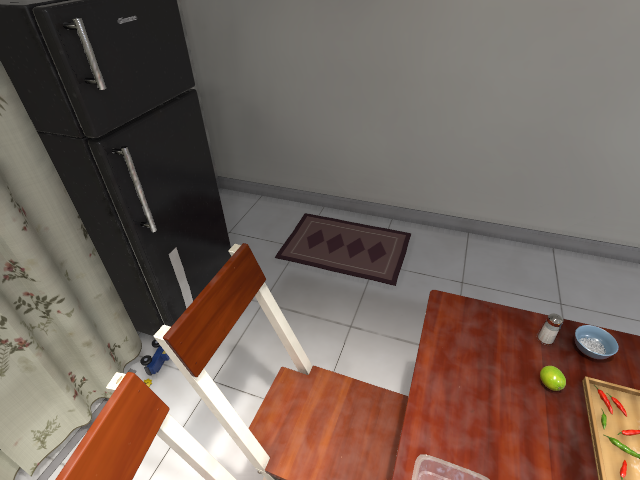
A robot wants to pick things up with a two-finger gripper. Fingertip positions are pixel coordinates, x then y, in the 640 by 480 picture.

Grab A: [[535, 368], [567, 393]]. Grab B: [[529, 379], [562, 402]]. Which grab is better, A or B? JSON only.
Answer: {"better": "A", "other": "misses"}

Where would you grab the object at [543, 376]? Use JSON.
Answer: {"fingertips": [[534, 371], [568, 391]]}

